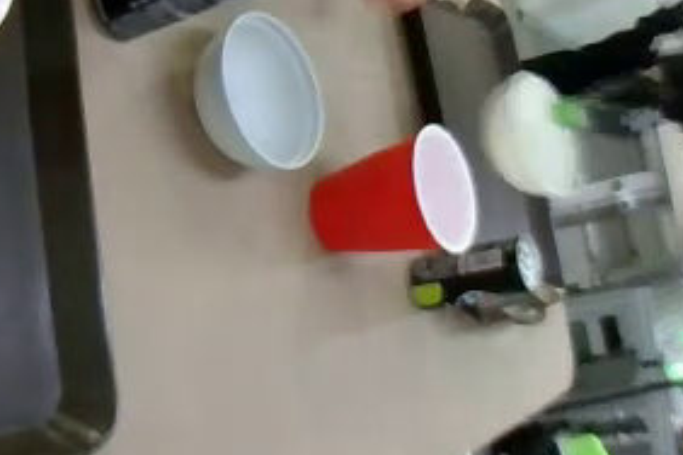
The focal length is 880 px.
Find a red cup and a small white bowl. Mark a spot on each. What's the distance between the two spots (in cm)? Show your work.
Red cup: pixel (403, 199), depth ~ 62.5 cm
Small white bowl: pixel (257, 71), depth ~ 63.3 cm
Offset across the image ~ 13.9 cm
Depth offset = 63.3 - 62.5 = 0.8 cm
Straight-line distance = sqrt(offset across the image**2 + depth offset**2) = sqrt(13.9**2 + 0.8**2) = 13.9 cm
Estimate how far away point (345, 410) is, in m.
0.669
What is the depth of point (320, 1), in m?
0.777
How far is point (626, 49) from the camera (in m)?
2.216
